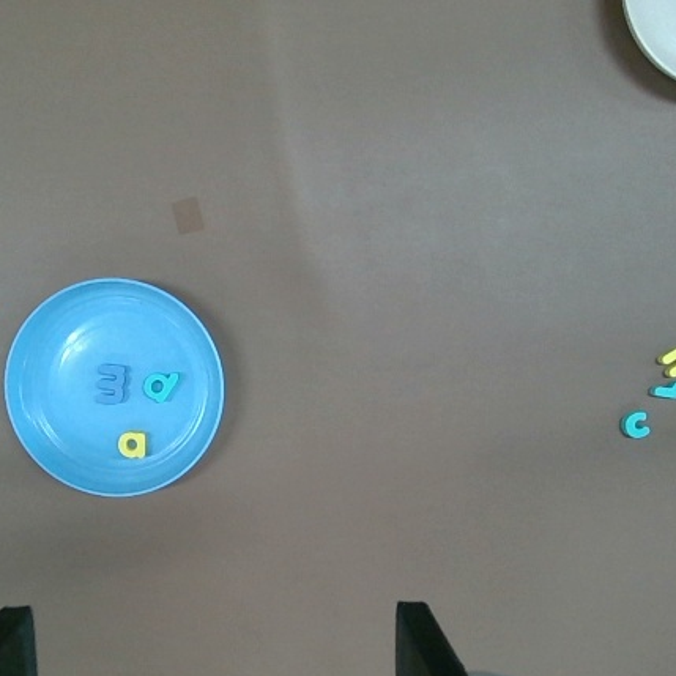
width of the blue plate? No need to be exact. -> roughly 20 cm
For this image, determine the depth of the blue plate. No need to be exact. -> roughly 57 cm
